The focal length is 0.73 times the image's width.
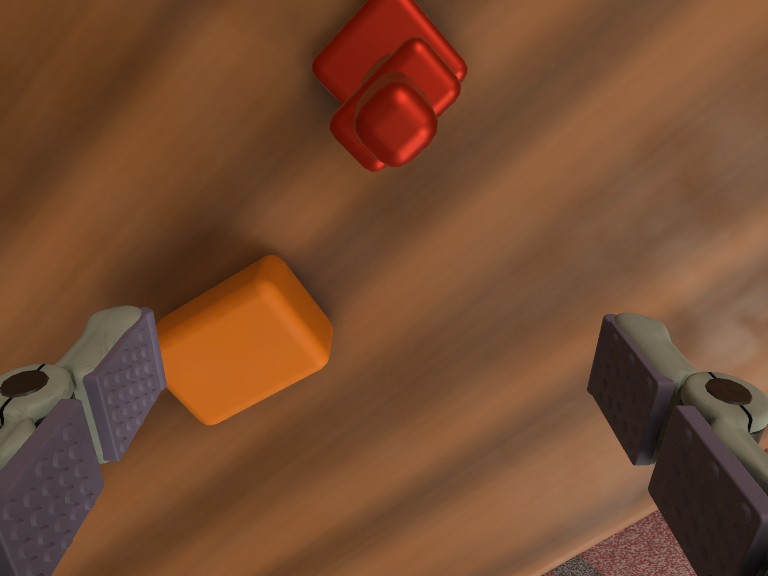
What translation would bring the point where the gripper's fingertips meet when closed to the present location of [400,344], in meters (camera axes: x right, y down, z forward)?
(0.007, 0.006, 0.070)

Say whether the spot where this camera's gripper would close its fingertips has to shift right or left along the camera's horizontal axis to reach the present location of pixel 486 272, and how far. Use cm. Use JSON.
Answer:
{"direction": "right", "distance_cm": 3.7}

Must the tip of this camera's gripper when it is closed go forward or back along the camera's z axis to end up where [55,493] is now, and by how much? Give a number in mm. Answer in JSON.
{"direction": "back", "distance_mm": 44}

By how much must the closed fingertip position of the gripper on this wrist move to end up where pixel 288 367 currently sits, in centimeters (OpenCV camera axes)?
(-3.0, 1.1, 4.3)

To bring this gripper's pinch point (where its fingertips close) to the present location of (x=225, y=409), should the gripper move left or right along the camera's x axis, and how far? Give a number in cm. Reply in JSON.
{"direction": "left", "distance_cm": 5.2}

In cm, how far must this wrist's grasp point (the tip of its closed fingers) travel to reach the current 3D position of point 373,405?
8.9

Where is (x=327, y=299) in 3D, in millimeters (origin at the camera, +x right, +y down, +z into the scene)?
(-20, 4, 201)

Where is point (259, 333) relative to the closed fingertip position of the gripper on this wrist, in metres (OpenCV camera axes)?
(-0.038, 0.000, 0.037)

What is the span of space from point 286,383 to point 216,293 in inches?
1.47

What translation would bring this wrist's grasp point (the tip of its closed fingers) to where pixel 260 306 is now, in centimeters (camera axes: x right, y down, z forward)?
(-3.6, -0.9, 3.3)

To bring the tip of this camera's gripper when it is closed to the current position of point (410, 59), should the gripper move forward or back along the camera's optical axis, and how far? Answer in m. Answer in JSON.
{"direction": "back", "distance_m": 0.041}

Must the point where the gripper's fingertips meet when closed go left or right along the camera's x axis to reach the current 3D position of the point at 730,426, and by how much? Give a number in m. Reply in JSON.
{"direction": "right", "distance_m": 0.062}

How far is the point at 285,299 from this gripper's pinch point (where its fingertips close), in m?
0.05

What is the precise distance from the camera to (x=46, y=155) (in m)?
0.18

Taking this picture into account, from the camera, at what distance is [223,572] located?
0.27m

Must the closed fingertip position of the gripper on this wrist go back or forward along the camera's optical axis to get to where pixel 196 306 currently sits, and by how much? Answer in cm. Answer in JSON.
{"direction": "forward", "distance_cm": 4.6}

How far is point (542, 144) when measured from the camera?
6.93 inches

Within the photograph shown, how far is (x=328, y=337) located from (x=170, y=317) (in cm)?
5.4

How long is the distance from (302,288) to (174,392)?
0.05m

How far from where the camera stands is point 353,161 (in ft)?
0.58
